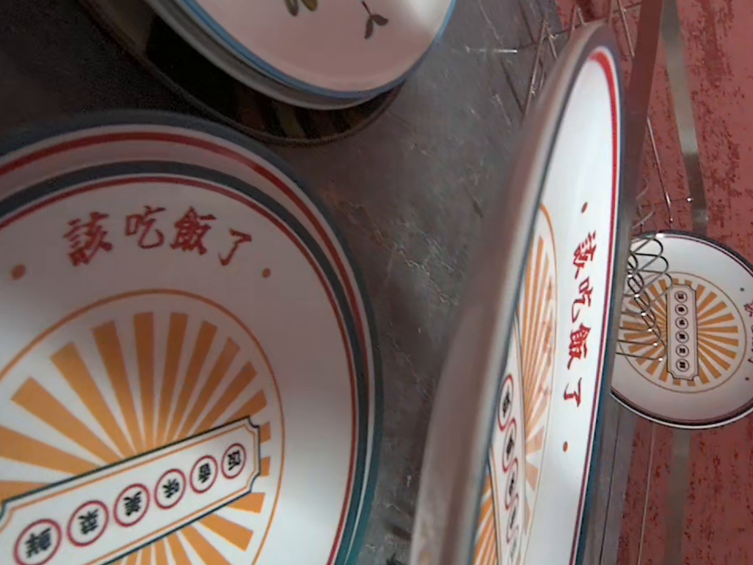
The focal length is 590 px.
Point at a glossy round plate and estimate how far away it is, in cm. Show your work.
Location: (700, 334)
Edges: (692, 428), (711, 240)
Span in pixels = sqrt((711 - 692)**2 + (428 - 240)**2) = 189 px
Physical span ~ 17.2 cm
Depth = focal length * physical span / span in pixels = 590 * 17.2 / 189 = 53.7 cm
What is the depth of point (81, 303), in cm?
15.6
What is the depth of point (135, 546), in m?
0.172
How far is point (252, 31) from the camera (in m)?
0.195
